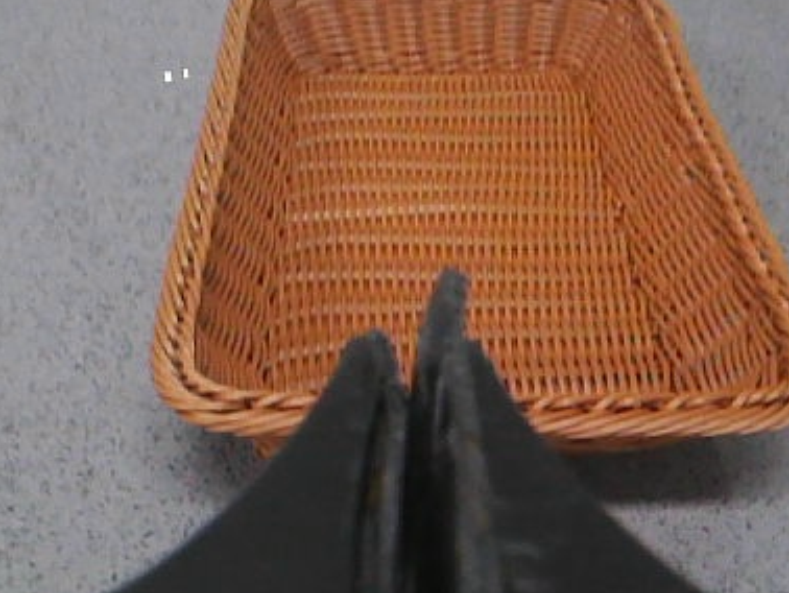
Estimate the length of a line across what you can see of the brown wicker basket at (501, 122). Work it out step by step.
Physical span ≈ 24.3 cm
Edges: (184, 205), (756, 205)
Apparent span = 756 - 184 = 572 px
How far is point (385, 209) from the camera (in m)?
0.514
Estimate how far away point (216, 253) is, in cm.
42.8
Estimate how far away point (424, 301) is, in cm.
46.2
